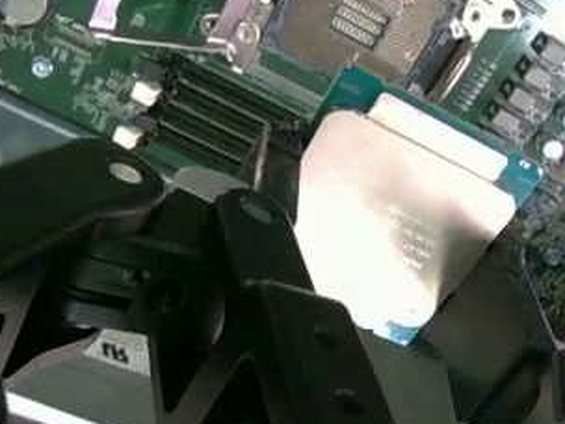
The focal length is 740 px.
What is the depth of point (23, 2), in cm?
26.5
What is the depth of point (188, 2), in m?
0.269
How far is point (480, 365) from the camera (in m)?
0.137
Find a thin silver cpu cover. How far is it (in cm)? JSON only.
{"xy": [406, 205], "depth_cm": 14.6}
